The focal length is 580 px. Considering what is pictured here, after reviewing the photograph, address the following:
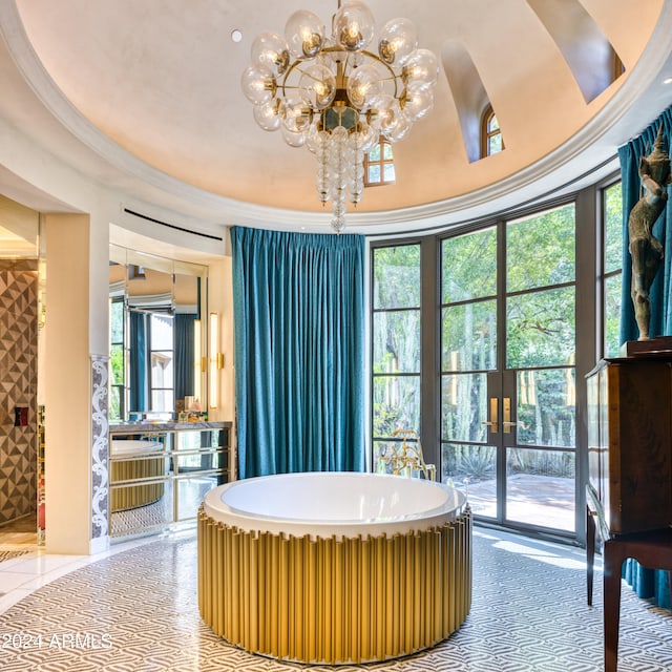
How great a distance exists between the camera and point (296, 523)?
2498 millimetres

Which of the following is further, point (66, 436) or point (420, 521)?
point (66, 436)

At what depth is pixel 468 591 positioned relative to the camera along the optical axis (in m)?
2.89

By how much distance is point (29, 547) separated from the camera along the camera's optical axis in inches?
169

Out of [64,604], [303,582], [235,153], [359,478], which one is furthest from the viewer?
[235,153]

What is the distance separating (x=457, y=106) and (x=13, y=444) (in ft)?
16.0

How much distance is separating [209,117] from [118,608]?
11.9 ft

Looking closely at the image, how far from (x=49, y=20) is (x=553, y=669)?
4284mm

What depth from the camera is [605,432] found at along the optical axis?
90.0 inches

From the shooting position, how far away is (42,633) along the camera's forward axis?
2.84 metres

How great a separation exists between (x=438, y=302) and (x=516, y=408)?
1259 millimetres

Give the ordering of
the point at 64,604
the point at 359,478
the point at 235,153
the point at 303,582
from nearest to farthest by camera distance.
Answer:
the point at 303,582 → the point at 64,604 → the point at 359,478 → the point at 235,153

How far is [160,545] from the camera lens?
4.39 metres

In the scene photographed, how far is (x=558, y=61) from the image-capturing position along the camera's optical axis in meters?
3.94

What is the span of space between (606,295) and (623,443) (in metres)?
2.32

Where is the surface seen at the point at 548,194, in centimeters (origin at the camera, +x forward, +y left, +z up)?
(454, -166, 110)

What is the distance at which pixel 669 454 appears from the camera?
222 cm

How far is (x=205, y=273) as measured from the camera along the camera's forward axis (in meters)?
5.60

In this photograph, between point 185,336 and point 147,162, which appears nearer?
point 147,162

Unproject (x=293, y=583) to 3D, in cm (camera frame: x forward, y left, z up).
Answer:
(246, 18, -105)

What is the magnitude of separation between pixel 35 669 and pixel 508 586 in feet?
8.25

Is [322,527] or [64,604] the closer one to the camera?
[322,527]

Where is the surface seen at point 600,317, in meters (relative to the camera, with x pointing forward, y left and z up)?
(4.22, -1.91, 0.13)
